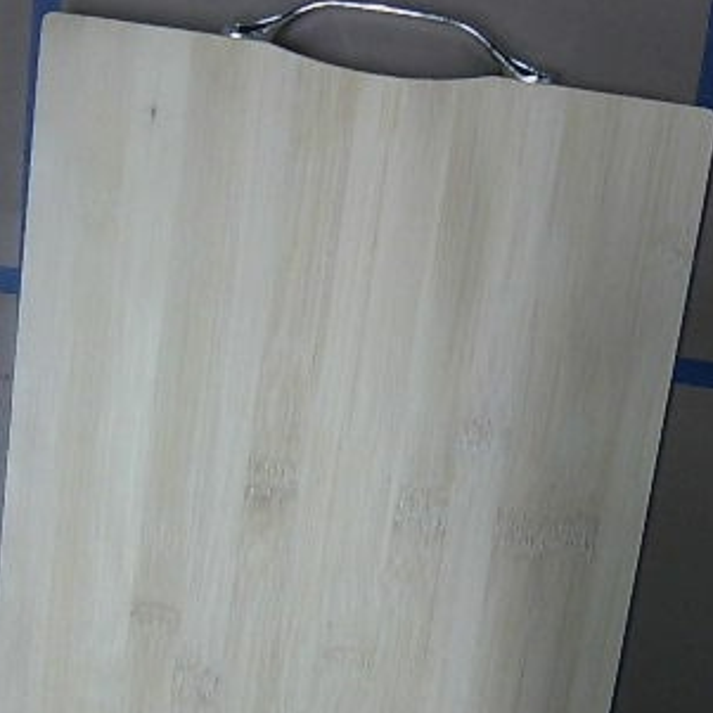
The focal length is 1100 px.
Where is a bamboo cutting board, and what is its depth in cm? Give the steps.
Pixel: (332, 489)
Endpoints: (11, 436), (643, 531)
Size in the image = √((643 - 11)² + (531 - 436)²) = 639 px
Real size ≈ 24.0 cm
Distance = focal length · real size / size in the image = 1100 · 24.0 / 639 = 41.3 cm
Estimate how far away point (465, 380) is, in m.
0.400
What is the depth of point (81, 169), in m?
0.392
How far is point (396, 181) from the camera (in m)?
0.388
